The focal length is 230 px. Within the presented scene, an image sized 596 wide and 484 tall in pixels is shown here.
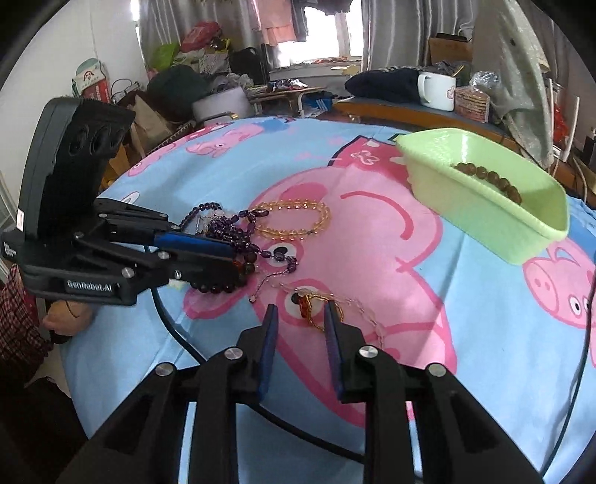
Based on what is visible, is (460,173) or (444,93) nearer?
(460,173)

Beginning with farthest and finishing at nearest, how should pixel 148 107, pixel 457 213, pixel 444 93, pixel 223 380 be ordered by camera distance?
pixel 148 107 > pixel 444 93 > pixel 457 213 > pixel 223 380

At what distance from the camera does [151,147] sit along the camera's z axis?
1.220 metres

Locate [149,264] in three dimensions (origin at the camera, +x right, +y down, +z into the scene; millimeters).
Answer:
(-77, 5, 99)

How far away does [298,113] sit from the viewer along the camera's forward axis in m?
1.461

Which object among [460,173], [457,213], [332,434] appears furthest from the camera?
[457,213]

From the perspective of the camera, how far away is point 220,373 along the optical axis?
2.50 inches

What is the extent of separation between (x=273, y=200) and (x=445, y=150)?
210mm

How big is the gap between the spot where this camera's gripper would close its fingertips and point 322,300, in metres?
0.016

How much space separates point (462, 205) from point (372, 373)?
0.474ft

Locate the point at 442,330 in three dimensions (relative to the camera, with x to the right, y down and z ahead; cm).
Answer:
(8.1, 4.3, 10.6)

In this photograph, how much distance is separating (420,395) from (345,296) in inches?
3.09

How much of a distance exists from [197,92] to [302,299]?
1790 millimetres

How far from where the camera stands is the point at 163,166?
0.380 meters

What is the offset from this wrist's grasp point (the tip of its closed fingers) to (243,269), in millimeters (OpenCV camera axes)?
(-40, -26, 25)

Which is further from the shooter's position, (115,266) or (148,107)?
(148,107)

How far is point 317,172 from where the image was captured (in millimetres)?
247

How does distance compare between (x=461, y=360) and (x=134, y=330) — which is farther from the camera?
(x=134, y=330)

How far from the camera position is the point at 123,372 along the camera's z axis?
4.29 inches

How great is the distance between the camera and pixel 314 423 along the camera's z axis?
3.39 inches

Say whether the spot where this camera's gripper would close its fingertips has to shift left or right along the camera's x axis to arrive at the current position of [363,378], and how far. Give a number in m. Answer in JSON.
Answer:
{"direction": "right", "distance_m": 0.021}

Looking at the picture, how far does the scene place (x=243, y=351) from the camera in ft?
0.250

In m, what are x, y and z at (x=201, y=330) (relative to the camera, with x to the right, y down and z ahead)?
(-0.062, 0.049, 0.129)

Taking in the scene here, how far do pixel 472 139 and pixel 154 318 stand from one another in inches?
15.14

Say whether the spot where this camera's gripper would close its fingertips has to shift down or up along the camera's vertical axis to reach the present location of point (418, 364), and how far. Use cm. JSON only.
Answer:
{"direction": "down", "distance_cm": 2.1}

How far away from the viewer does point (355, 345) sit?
0.084 meters

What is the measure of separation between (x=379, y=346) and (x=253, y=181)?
219 mm
